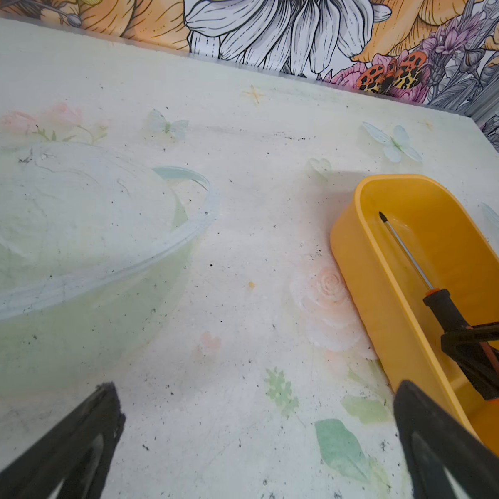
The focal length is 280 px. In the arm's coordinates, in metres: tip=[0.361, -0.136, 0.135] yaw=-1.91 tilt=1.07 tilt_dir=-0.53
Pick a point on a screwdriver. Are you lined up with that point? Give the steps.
Screwdriver: pixel (439, 302)
Spot straight below the gripper: (197, 420)
Offset right in the picture: about 0.220 m
Offset up in the picture: about 0.094 m
Picture right, in the arm's axes = (cos(yaw), sin(yaw)) = (cos(-1.91), sin(-1.91)) = (-0.333, -0.943)
Picture up, in the arm's axes = (-sin(yaw), cos(yaw)) = (0.943, -0.333)
Move = offset right * picture right + offset up * picture up = 0.220 * (-0.333, -0.943) + 0.094 * (0.943, -0.333) = (0.015, -0.239) m
Goal = tip + move = (0.361, -0.136) + (0.015, -0.239) = (0.376, -0.375) m
Distance to move = sqrt(0.015^2 + (-0.239)^2) = 0.239 m
Lined up (within 0.02 m)? 0.239 >= 0.02, so no
